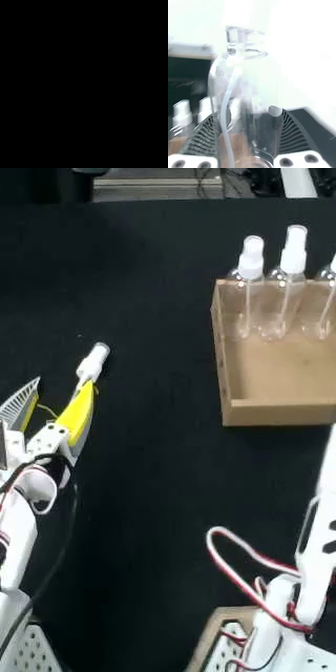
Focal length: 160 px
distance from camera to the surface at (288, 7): 71 centimetres.
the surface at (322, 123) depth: 57 centimetres.
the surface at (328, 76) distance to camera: 55 centimetres.
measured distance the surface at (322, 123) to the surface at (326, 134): 7 centimetres.
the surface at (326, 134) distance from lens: 51 centimetres.
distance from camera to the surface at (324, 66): 56 centimetres.
